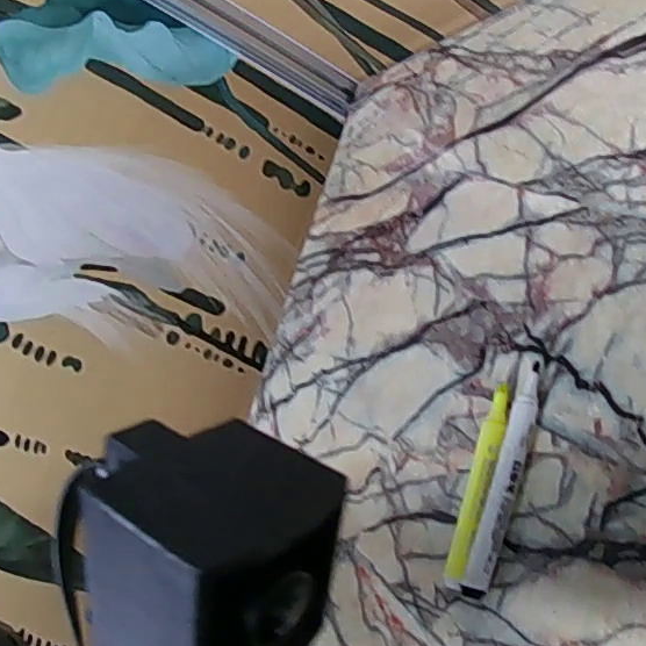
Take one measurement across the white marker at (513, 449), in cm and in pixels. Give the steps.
True size ~ 13.8 cm
Edge pixels: (473, 596), (538, 360)
Size in pixels = sqrt((538 - 473)**2 + (596 - 360)**2) = 245 px
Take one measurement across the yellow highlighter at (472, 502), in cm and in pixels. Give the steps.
True size ~ 12.2 cm
Edge pixels: (450, 586), (505, 383)
Size in pixels = sqrt((505 - 450)**2 + (586 - 383)**2) = 210 px
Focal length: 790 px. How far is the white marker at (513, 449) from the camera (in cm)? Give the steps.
Depth = focal length * true size / size in pixels = 790 * 13.8 / 245 = 44.5 cm
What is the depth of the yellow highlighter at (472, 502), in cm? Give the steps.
Depth = focal length * true size / size in pixels = 790 * 12.2 / 210 = 45.9 cm
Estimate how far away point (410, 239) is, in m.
0.620
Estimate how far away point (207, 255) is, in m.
0.795
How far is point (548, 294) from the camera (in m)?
0.468
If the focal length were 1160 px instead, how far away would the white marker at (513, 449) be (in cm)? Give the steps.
Depth = focal length * true size / size in pixels = 1160 * 13.8 / 245 = 65.3 cm
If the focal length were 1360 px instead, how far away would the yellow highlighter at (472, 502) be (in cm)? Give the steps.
Depth = focal length * true size / size in pixels = 1360 * 12.2 / 210 = 79.0 cm
